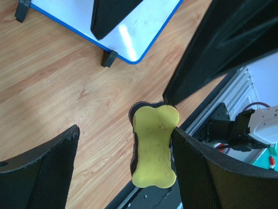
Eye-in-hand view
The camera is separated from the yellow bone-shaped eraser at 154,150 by 148 millimeters.
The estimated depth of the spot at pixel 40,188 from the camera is 80 millimeters.
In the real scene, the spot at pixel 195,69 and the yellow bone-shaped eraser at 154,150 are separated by 77 millimeters, point to point.
